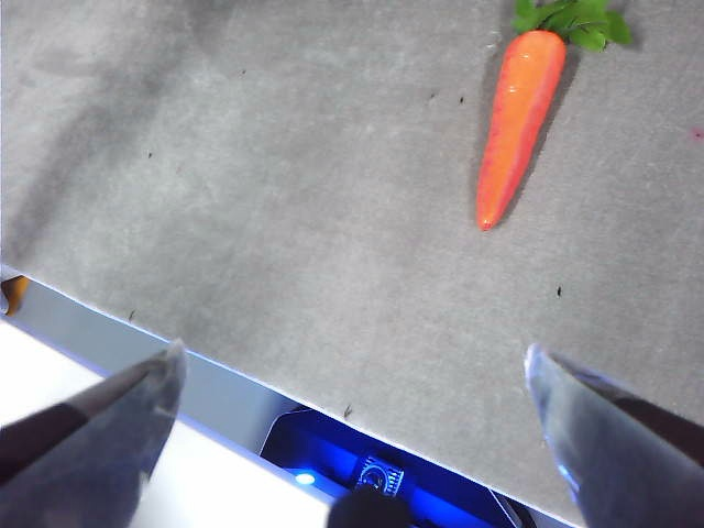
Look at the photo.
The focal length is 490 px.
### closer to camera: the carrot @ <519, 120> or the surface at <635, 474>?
the surface at <635, 474>

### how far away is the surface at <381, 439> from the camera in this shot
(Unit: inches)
13.2 inches

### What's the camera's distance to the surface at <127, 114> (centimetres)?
51.2 centimetres

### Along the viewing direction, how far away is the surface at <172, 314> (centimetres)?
42.0 centimetres

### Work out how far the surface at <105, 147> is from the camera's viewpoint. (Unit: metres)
0.509 metres

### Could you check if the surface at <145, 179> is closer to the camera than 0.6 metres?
yep

